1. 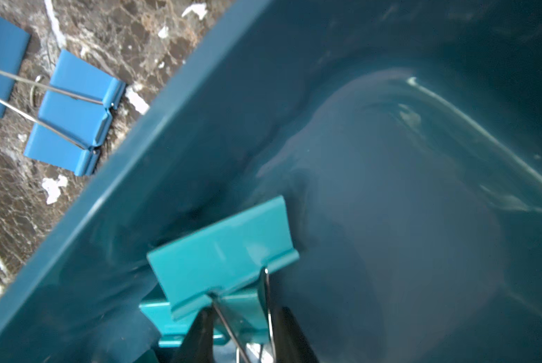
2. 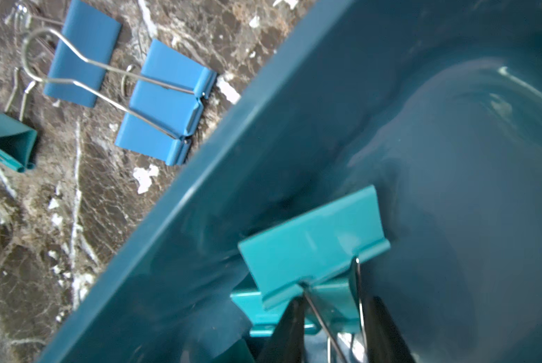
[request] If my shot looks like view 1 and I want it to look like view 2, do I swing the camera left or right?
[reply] left
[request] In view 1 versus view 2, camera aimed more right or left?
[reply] right
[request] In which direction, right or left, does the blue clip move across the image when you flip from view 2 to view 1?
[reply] left
